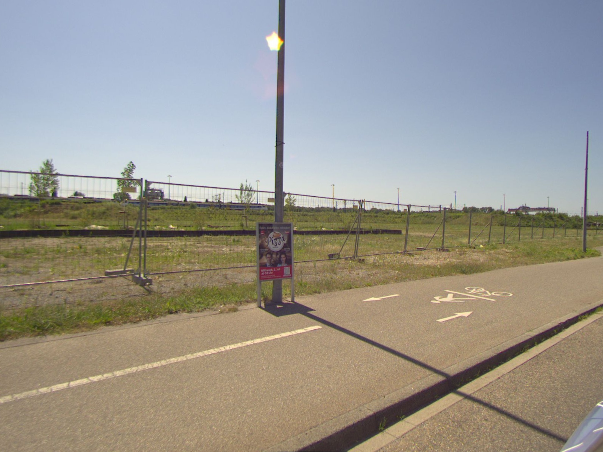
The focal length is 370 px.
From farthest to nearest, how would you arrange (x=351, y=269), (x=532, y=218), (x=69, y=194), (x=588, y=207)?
1. (x=532, y=218)
2. (x=588, y=207)
3. (x=351, y=269)
4. (x=69, y=194)

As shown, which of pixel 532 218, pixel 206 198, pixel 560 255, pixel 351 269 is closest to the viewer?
pixel 206 198

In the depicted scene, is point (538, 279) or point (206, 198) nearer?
point (206, 198)

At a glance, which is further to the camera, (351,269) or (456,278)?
(351,269)

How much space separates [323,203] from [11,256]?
11198mm

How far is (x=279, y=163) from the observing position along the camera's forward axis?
5.78m

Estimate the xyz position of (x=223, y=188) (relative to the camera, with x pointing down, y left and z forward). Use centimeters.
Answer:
(-82, 179, 865)

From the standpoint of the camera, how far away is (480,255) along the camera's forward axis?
15246mm

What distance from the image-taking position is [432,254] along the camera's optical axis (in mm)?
16223

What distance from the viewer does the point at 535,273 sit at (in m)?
10.3

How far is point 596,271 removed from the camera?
36.7 ft

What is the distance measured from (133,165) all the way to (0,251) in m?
18.2

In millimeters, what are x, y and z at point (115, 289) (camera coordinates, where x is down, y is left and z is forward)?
(1124, 3414, 6964)

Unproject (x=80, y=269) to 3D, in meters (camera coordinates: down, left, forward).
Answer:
(1.10, 5.74, 9.86)

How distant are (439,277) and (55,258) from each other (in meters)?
12.9

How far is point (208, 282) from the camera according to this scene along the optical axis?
7.80 meters

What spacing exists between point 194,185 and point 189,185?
10 cm

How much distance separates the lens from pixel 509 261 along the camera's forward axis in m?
13.3

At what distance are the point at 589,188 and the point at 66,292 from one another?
1973 cm

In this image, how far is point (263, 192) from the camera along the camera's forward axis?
9374 millimetres

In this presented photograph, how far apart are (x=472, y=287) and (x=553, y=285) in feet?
7.06

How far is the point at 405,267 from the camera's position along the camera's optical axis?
1091 centimetres

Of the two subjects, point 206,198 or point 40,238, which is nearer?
point 206,198
